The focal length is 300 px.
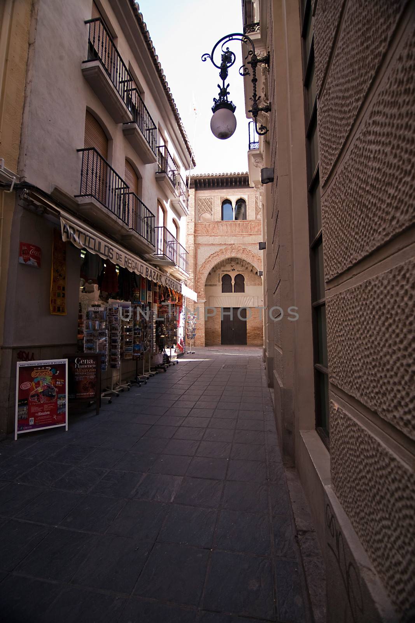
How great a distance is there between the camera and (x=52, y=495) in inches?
102

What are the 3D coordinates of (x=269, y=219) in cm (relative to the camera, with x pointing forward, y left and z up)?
(584, -120, 179)

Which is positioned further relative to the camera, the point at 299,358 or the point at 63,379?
the point at 63,379

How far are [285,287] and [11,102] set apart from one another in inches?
187

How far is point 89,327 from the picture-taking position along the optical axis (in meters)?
5.50

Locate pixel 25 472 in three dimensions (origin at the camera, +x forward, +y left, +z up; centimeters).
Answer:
(302, 181, -161)

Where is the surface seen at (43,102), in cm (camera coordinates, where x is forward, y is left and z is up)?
(492, 267, 340)

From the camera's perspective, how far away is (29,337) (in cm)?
452

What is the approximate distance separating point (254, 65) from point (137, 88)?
7075 millimetres

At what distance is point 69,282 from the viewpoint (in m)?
5.45

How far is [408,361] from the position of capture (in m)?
0.64

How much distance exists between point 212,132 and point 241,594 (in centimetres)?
490

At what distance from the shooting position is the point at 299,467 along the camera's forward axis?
2.77 m

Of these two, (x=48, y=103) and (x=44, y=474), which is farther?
(x=48, y=103)

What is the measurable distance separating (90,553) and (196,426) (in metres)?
2.54

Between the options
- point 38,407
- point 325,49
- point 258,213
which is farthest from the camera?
point 258,213

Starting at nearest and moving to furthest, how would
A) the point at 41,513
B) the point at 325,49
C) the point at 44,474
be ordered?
the point at 325,49 < the point at 41,513 < the point at 44,474

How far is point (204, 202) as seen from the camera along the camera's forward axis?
834 inches

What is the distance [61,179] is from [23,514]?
514cm

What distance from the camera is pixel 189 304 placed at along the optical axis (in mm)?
20875

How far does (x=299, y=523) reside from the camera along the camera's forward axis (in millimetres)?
2143

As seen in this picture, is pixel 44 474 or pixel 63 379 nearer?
pixel 44 474

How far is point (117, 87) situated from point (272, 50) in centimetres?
544
